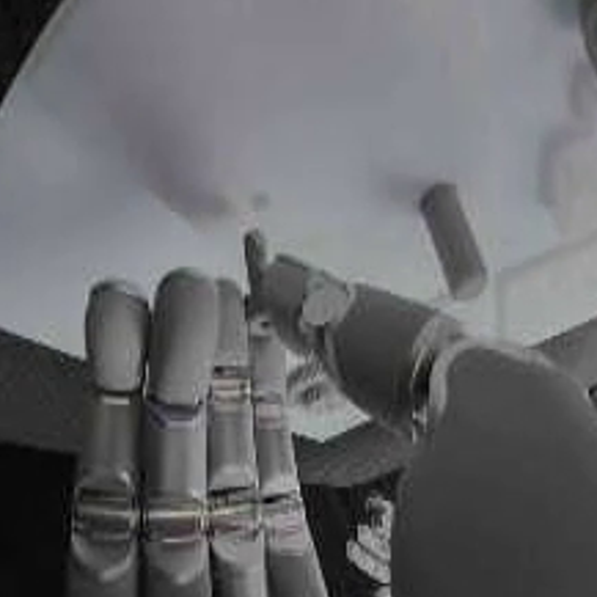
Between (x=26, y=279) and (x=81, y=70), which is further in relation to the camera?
(x=26, y=279)

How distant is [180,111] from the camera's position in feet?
0.369

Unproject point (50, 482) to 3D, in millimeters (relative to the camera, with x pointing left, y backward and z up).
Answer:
(239, -286, -121)

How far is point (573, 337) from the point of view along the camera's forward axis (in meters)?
0.353

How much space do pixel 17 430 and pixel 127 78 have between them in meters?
0.251

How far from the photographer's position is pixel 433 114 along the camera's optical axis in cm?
13.1

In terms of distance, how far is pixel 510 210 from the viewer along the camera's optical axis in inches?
7.01

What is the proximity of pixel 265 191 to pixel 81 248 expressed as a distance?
0.077 metres

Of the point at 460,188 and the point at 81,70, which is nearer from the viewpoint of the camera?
the point at 81,70

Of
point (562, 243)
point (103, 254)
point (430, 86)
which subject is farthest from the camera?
point (562, 243)

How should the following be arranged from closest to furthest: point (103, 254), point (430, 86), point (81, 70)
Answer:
point (81, 70) < point (430, 86) < point (103, 254)

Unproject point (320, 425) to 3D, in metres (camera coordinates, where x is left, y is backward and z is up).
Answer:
(-0.023, -0.384, -0.108)

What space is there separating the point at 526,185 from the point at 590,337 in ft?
1.029

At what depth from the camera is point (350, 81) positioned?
0.117 metres

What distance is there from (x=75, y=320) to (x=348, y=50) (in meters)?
0.157

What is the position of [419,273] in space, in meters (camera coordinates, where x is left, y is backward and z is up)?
(-0.068, -0.205, 0.013)

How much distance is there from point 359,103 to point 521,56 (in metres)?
0.063

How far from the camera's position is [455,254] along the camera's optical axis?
132 mm

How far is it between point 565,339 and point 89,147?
446 millimetres

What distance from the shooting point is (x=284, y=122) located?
0.123m

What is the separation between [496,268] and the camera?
0.708 feet

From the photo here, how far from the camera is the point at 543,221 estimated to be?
0.613 feet

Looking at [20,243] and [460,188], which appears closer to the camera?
[20,243]
